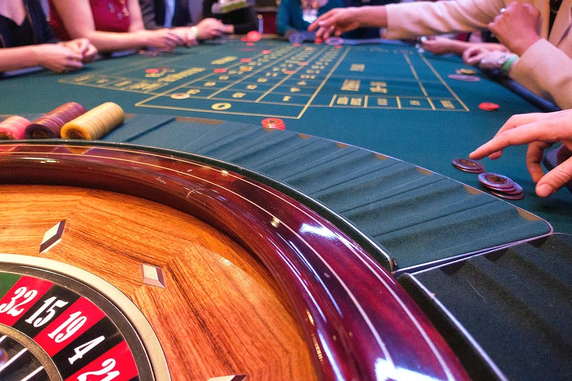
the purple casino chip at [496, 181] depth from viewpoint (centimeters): 42.9
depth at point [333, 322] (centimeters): 24.3
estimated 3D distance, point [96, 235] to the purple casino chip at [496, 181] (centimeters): 39.7
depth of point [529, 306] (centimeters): 27.5
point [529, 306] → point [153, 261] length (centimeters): 27.5
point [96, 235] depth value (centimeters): 33.7
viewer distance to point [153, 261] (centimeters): 31.4
